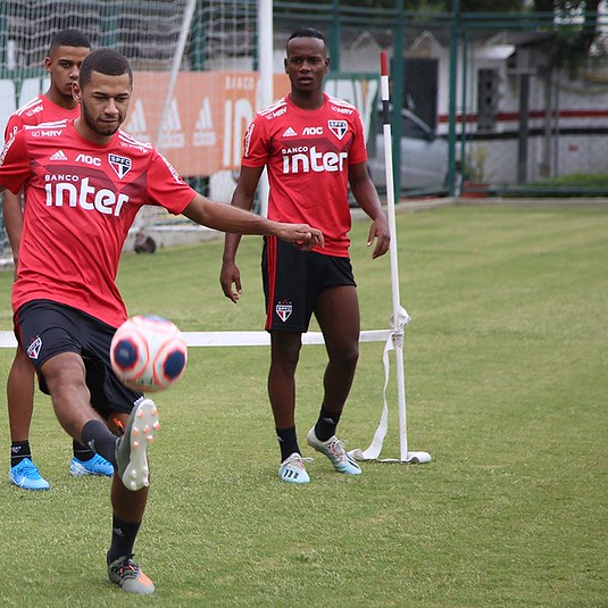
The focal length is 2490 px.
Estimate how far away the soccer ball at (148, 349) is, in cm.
830.5
